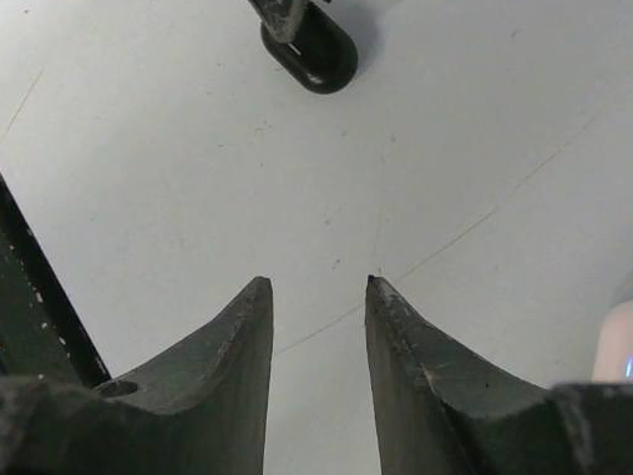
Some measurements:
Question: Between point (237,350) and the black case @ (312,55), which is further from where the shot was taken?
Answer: The black case @ (312,55)

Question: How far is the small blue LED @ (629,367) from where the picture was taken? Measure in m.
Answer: 0.275 m

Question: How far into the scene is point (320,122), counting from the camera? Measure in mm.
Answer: 334 mm

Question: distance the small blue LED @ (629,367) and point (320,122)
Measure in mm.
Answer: 219 mm

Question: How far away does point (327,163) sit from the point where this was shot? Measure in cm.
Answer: 33.4 cm

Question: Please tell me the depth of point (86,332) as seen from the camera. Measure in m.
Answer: 0.387 m

